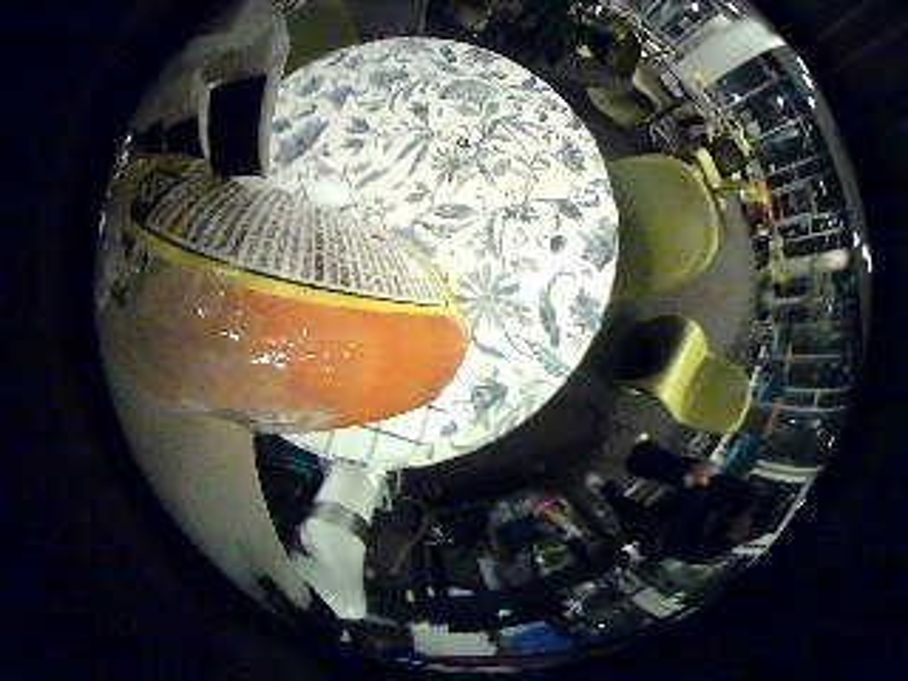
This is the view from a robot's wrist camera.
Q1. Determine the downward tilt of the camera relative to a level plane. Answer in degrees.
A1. Roughly 80 degrees.

